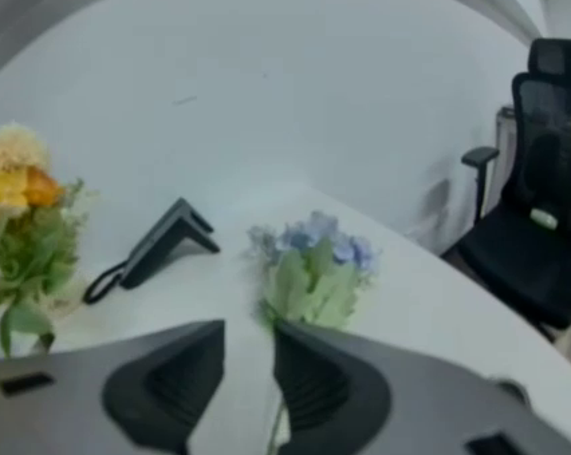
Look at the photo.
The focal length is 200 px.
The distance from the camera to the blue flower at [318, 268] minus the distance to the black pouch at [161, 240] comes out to -10.6 cm.
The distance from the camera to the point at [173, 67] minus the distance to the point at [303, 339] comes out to 20.0 cm.
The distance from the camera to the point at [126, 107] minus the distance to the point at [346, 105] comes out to -18.5 cm.
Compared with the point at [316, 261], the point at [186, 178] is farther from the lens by 19.0 cm.
